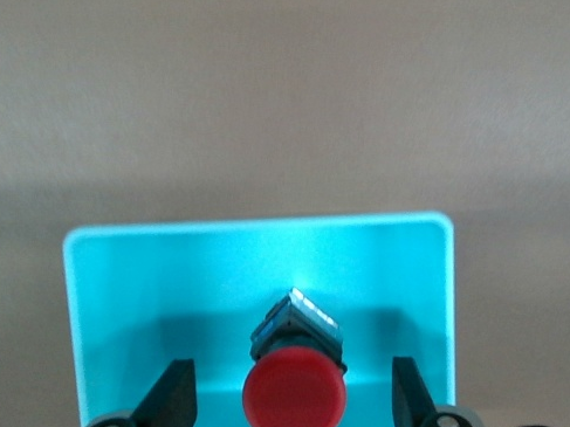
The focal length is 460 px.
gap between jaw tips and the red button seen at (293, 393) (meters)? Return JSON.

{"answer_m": 0.005}

